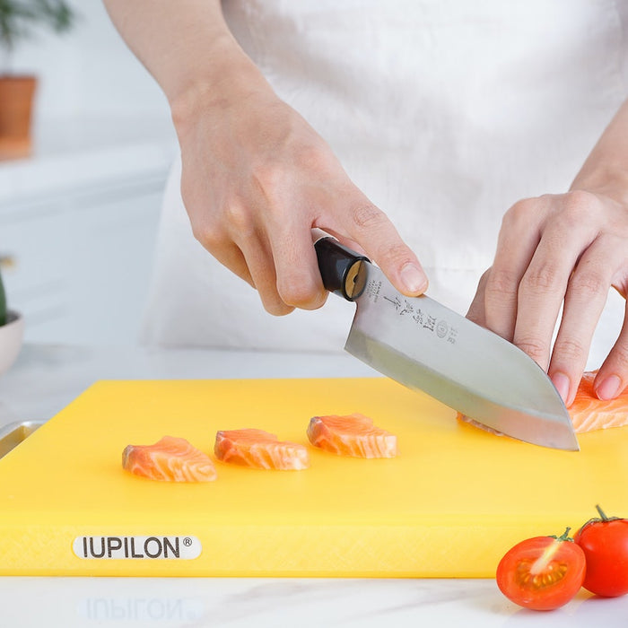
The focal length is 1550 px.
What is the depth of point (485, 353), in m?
0.875
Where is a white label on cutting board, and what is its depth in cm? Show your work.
Pixel: (137, 547)
Edge pixels: (72, 547), (202, 548)
Size in pixels = √((202 - 72)² + (548 - 547)²) = 130 px
True size ≈ 6.5 cm
Depth = focal length × true size / size in pixels = 1550 × 6.5 / 130 = 77.5 cm
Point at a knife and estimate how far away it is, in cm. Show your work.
Pixel: (443, 353)
Edge pixels: (314, 246), (578, 445)
Size in pixels = √((578 - 314)² + (445 - 246)²) = 331 px
True size ≈ 18.9 cm
Depth = focal length × true size / size in pixels = 1550 × 18.9 / 331 = 88.5 cm
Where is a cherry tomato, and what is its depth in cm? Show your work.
Pixel: (542, 572)
Edge pixels: (497, 585), (584, 559)
Size in pixels = √((584 - 497)² + (585 - 559)²) = 91 px
True size ≈ 4.1 cm
Depth = focal length × true size / size in pixels = 1550 × 4.1 / 91 = 69.8 cm
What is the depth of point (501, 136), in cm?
115.3
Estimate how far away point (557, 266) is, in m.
0.880
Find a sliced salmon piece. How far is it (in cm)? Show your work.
Pixel: (169, 461)
Edge pixels: (122, 456), (215, 467)
Size in pixels = √((215 - 122)² + (467 - 456)²) = 94 px
True size ≈ 5.0 cm
Depth = focal length × true size / size in pixels = 1550 × 5.0 / 94 = 82.4 cm
